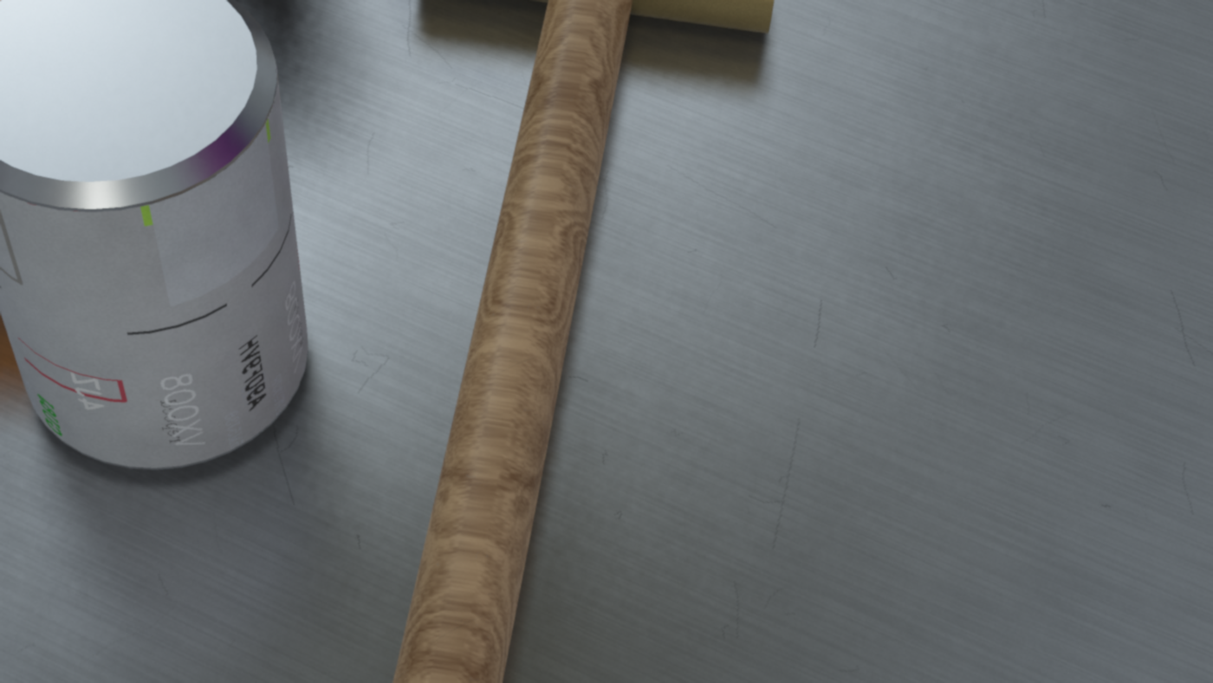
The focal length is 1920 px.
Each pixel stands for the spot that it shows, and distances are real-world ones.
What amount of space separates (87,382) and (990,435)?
0.233m

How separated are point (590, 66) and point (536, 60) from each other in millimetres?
18

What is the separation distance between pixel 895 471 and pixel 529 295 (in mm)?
106

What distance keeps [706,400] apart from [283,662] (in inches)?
5.19

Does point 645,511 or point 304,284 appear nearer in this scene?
point 645,511

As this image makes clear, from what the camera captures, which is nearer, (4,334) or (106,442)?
(106,442)

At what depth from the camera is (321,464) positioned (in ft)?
1.627

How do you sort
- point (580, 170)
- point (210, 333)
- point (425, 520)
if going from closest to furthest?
1. point (210, 333)
2. point (425, 520)
3. point (580, 170)

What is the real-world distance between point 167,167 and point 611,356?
6.02 inches

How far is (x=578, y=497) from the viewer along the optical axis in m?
0.494

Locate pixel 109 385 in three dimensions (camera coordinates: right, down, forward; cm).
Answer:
(-11.8, 1.0, 45.8)

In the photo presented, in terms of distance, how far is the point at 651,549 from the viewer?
486mm

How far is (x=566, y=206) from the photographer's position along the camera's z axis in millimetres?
521

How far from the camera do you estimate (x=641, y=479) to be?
19.63 inches

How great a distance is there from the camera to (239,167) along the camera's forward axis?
0.420 m

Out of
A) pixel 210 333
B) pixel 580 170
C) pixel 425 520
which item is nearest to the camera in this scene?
pixel 210 333

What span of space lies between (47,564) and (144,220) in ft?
0.359

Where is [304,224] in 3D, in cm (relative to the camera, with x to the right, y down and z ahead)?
(-8.5, -3.3, 54.3)

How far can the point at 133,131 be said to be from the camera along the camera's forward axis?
1.357ft

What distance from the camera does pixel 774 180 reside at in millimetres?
562

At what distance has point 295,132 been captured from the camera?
563 mm

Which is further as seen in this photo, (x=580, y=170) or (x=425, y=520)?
(x=580, y=170)

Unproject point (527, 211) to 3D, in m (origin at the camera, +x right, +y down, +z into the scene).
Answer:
(-0.021, -0.035, 0.518)
